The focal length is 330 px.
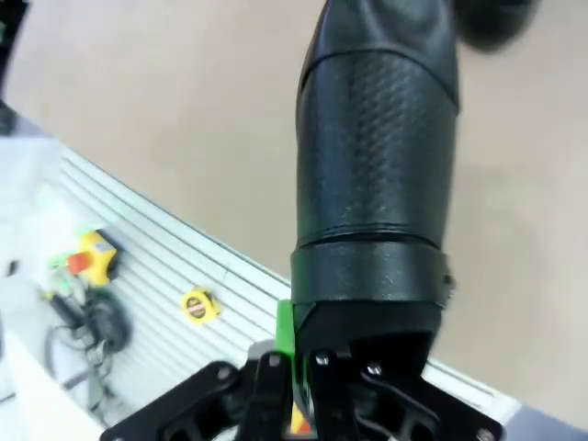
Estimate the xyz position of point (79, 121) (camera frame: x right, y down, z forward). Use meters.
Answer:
(-0.312, -0.154, 0.398)

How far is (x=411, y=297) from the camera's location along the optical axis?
11.1 cm

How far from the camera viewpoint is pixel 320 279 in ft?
0.40

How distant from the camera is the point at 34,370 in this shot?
0.68 meters

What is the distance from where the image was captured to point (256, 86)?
0.31 meters

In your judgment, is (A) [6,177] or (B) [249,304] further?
(A) [6,177]

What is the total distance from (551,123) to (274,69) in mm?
274

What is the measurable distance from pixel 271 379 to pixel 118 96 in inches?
16.29

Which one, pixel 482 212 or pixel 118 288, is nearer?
pixel 482 212

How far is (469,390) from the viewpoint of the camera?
42.7 cm

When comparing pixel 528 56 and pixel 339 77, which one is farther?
pixel 528 56

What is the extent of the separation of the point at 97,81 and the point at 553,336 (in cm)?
63.9

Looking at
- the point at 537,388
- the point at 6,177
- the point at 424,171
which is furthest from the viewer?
the point at 6,177

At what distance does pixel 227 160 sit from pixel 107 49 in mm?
261

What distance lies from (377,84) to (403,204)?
4.7 centimetres

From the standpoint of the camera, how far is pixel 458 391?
43.3cm

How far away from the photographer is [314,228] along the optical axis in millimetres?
131

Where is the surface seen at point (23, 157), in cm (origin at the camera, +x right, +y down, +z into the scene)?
(-143.4, -37.3, 132.2)

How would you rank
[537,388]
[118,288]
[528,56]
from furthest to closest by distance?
[118,288] → [537,388] → [528,56]

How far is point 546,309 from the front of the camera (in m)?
0.26

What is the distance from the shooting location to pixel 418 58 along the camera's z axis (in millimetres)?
118

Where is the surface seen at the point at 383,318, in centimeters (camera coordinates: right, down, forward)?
(3.1, 3.1, 11.1)

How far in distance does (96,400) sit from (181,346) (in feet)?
1.29
